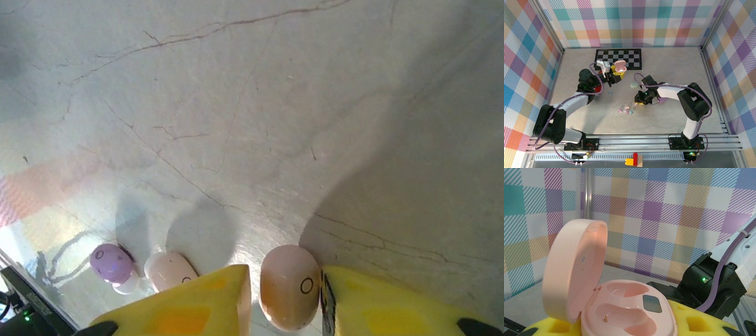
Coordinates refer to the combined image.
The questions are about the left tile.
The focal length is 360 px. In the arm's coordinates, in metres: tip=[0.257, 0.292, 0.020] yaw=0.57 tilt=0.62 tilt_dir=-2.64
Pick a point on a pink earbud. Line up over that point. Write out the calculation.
Pink earbud: at (290, 287)
Spot straight below the gripper: (285, 283)
Error right in the picture ≈ 0.004 m
Error up in the picture ≈ 0.005 m
Picture right, in the arm's axes = (cos(yaw), sin(yaw)) = (cos(0.57), sin(0.57)) = (0.842, 0.540)
Picture up, in the arm's axes = (-sin(yaw), cos(yaw)) = (-0.540, 0.842)
Move = error right × picture right + error up × picture up = 0.004 × (0.842, 0.540) + 0.005 × (-0.540, 0.842) = (0.001, 0.006) m
New position = tip + move = (0.257, 0.292) + (0.001, 0.006) = (0.258, 0.298) m
Length of the move = √(0.001² + 0.006²) = 0.006 m
Lined up to begin with (within 0.02 m)? 0.006 < 0.02, so yes
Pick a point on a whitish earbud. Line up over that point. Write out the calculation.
Whitish earbud: at (171, 270)
Spot straight below the gripper: (285, 283)
Error right in the picture ≈ -0.055 m
Error up in the picture ≈ -0.025 m (as if seen from straight overhead; perspective puts the point's pixel above the landing spot)
Picture right, in the arm's axes = (cos(yaw), sin(yaw)) = (cos(0.57), sin(0.57)) = (0.842, 0.540)
Picture up, in the arm's axes = (-sin(yaw), cos(yaw)) = (-0.540, 0.842)
Move = error right × picture right + error up × picture up = -0.055 × (0.842, 0.540) + (-0.025) × (-0.540, 0.842) = (-0.033, -0.051) m
New position = tip + move = (0.257, 0.292) + (-0.033, -0.051) = (0.224, 0.241) m
Length of the move = √((-0.033)² + (-0.051)²) = 0.061 m
Lined up to begin with (within 0.02 m)? 0.061 ≥ 0.02, so no
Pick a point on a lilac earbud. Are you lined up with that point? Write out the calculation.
Lilac earbud: at (112, 261)
Spot straight below the gripper: (285, 283)
Error right in the picture ≈ -0.102 m
Error up in the picture ≈ -0.044 m (as if seen from straight overhead; perspective puts the point's pixel above the landing spot)
Picture right, in the arm's axes = (cos(yaw), sin(yaw)) = (cos(0.57), sin(0.57)) = (0.842, 0.540)
Picture up, in the arm's axes = (-sin(yaw), cos(yaw)) = (-0.540, 0.842)
Move = error right × picture right + error up × picture up = -0.102 × (0.842, 0.540) + (-0.044) × (-0.540, 0.842) = (-0.062, -0.092) m
New position = tip + move = (0.257, 0.292) + (-0.062, -0.092) = (0.195, 0.200) m
Length of the move = √((-0.062)² + (-0.092)²) = 0.111 m
Lined up (within 0.02 m)? 0.111 ≥ 0.02, so no
